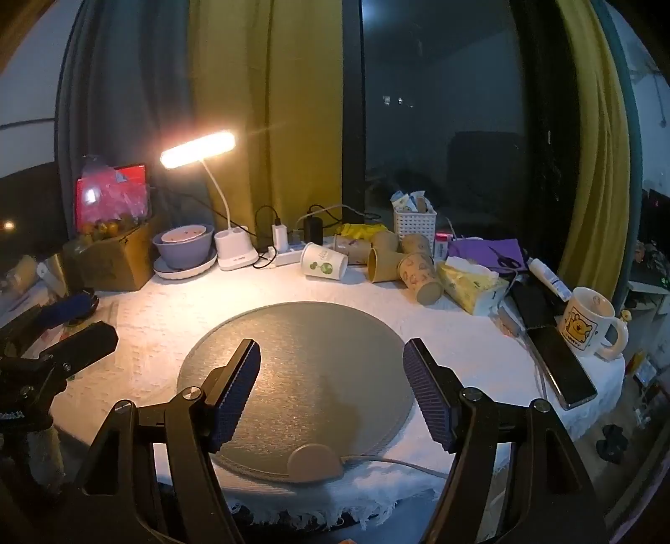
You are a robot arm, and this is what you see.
If I want a cropped picture showing the yellow tissue pack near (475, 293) without the white paper cup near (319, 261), should I cut from the left or right side?
(A) right (B) left
B
To decrease the gap between the white paper cup and the yellow tissue pack by moving only the white paper cup, do I sweep it right or left in the image?
(A) left (B) right
B
